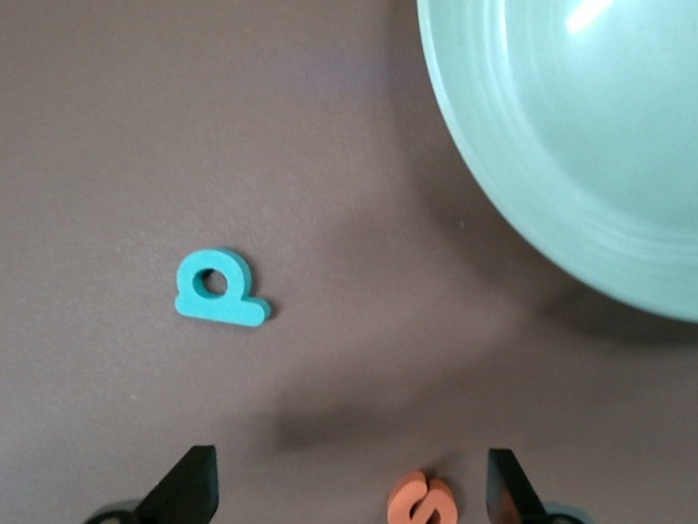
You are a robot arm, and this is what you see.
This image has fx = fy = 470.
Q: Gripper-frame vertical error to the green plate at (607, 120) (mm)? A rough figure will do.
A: 117 mm up.
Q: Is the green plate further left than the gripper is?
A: No.
